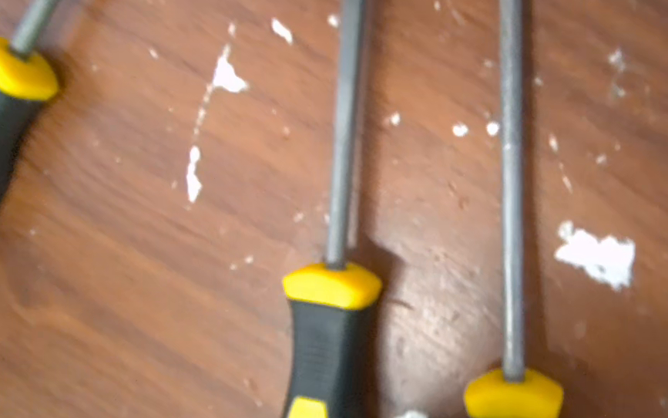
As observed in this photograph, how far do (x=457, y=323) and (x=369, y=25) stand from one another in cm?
5.7

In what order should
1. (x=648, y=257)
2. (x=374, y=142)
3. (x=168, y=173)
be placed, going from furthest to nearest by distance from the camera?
(x=168, y=173)
(x=374, y=142)
(x=648, y=257)

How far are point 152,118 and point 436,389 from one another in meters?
0.08

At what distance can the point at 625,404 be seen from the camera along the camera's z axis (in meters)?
0.08

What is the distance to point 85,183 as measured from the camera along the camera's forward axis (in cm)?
13.6

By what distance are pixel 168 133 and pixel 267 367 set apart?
52 millimetres

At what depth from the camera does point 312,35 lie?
0.11 meters

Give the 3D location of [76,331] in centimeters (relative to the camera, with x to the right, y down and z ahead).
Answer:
(-5.9, 2.7, 14.0)

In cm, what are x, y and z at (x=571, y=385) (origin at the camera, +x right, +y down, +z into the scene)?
(4.4, 3.1, 8.9)

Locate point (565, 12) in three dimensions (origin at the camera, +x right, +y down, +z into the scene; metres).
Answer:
(0.041, -0.033, 0.086)

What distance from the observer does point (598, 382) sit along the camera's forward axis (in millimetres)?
86

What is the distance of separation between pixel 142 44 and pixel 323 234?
0.188 feet

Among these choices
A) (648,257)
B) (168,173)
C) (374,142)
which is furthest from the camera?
(168,173)

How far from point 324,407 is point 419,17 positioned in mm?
70

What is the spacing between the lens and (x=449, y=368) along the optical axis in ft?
0.33

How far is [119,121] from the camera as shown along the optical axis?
0.13 metres

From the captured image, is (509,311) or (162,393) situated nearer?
(509,311)

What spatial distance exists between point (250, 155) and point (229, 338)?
0.04 meters

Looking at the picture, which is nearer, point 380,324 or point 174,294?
point 380,324

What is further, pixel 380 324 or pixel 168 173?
pixel 168 173

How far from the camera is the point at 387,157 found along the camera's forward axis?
0.10m

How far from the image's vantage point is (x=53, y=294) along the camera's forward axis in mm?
143

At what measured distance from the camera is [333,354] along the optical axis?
9.7 cm
